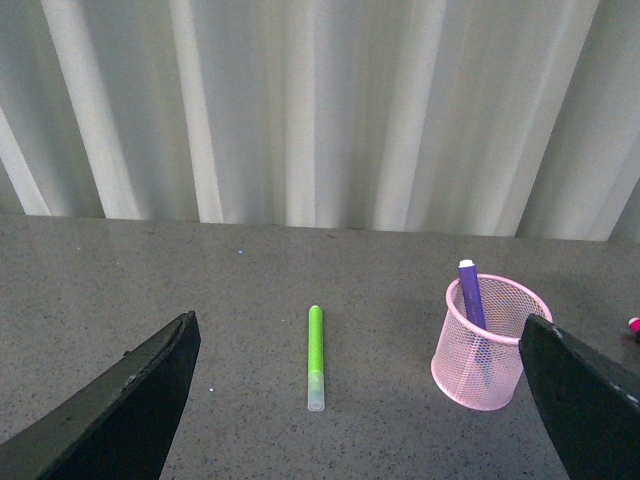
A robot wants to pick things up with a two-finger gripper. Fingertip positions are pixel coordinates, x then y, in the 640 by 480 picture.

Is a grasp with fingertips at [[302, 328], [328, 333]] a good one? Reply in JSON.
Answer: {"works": true}

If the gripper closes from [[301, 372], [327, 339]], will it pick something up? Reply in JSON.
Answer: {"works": false, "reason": "slips"}

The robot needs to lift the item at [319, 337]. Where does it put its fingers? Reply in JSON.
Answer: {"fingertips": [[298, 352], [331, 353]]}

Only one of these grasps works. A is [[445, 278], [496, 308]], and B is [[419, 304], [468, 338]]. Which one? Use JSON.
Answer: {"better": "A", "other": "slips"}

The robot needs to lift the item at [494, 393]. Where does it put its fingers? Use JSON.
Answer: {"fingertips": [[434, 330], [503, 303]]}

